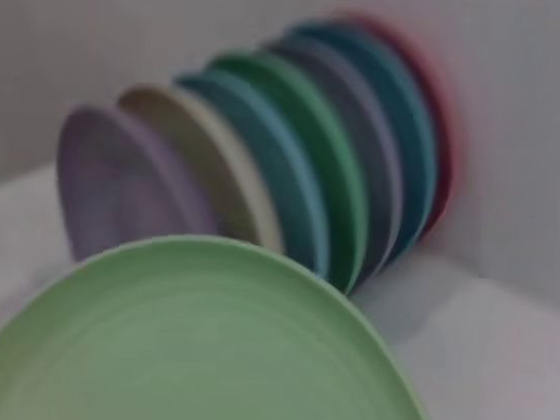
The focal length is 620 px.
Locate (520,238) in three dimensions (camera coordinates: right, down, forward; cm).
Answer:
(17.7, 2.1, 45.6)

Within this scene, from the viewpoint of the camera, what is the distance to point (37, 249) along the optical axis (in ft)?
2.000

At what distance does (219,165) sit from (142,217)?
9.5 cm

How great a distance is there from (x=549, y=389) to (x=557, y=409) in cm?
1.5

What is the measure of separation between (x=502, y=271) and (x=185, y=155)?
0.869ft

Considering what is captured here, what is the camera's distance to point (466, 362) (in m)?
0.423

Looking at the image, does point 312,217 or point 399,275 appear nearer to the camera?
point 312,217

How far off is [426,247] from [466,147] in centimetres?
11.0

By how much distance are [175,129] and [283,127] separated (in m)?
0.068

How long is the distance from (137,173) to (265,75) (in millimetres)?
105

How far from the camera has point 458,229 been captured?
19.46 inches

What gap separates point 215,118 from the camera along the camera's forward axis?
36.2 cm

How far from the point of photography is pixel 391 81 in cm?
41.6

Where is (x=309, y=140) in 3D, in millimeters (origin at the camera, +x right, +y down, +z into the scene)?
(18, -42, 370)

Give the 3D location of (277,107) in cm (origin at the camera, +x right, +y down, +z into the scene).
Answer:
(-0.1, -6.4, 38.4)

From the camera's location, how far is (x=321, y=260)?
0.356 metres

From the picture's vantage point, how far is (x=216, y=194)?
1.189 ft

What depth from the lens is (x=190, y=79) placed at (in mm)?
405

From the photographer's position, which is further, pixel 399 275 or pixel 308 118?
pixel 399 275

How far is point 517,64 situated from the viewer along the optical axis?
1.330 ft
